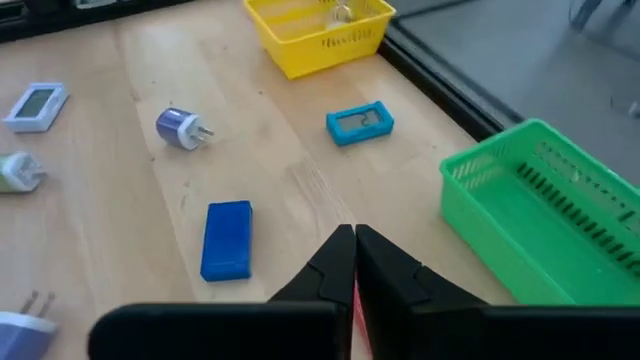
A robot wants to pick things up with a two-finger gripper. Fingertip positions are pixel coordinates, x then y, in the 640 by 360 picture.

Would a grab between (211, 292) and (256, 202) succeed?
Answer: Yes

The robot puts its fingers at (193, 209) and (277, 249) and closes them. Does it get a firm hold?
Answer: Yes

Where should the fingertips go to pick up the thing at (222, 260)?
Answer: [[194, 244], [266, 239]]

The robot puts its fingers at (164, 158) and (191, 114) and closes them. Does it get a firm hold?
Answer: Yes

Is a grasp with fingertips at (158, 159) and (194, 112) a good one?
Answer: Yes

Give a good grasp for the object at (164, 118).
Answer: [[159, 152], [214, 120]]

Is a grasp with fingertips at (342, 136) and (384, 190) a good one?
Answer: No

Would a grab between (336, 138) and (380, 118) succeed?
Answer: No

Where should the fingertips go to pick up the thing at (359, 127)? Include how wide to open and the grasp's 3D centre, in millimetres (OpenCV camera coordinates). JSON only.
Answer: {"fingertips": [[349, 103], [375, 153]], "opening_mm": 76, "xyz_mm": [41, -56, 339]}

